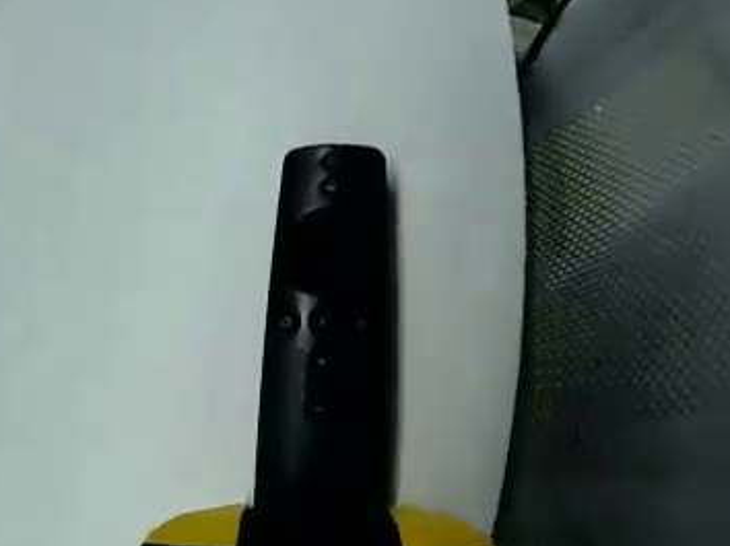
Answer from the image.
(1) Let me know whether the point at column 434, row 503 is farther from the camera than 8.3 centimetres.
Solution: yes
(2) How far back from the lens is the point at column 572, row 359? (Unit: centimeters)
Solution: 13.2 centimetres
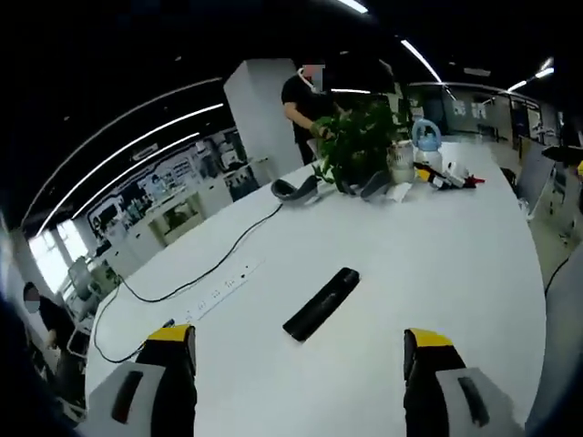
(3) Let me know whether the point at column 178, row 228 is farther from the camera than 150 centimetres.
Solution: yes
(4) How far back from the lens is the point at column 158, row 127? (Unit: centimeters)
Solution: 259.5 centimetres
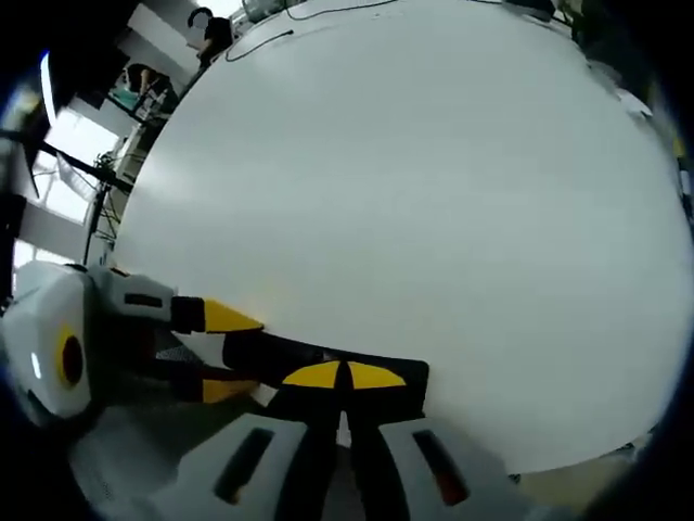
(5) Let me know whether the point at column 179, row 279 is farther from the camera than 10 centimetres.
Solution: yes
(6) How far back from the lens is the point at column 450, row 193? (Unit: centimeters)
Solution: 13.7 centimetres
